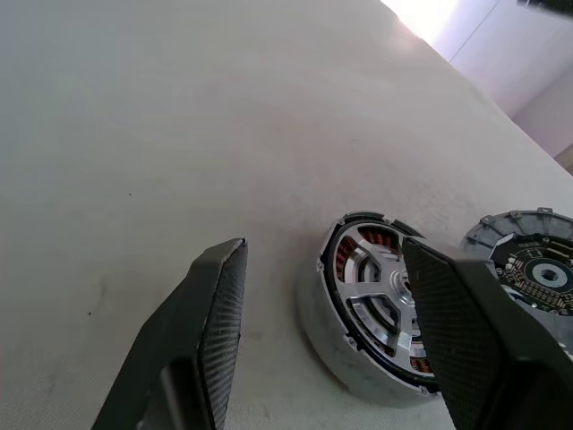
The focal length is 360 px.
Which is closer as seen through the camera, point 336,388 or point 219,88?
point 336,388

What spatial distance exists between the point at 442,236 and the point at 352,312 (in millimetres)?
148

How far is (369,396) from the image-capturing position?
0.147 m

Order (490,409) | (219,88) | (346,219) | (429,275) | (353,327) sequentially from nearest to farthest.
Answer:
(490,409), (429,275), (353,327), (346,219), (219,88)

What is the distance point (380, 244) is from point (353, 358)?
0.069m

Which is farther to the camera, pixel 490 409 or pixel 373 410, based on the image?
pixel 373 410

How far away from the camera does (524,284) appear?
0.171m

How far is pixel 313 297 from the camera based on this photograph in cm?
15.3

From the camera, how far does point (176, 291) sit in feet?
0.237

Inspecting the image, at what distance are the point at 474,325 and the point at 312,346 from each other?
0.335 feet

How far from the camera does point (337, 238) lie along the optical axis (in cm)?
17.1

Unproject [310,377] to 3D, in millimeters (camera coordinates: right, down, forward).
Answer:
(9, 66, 148)

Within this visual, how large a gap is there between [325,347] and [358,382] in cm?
1.9

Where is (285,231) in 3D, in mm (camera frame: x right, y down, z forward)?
(-2, 6, 195)

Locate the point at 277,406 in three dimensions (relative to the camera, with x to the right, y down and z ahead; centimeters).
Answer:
(-0.4, 7.1, 13.5)

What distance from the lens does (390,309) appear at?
15.3 cm

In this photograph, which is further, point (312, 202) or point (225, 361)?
point (312, 202)

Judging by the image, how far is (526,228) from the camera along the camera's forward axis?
186mm

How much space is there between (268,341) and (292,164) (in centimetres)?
12.5

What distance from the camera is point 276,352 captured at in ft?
0.483

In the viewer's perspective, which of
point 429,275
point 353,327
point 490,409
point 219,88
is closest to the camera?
point 490,409

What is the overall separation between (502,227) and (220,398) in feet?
0.579

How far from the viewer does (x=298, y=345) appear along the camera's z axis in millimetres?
155
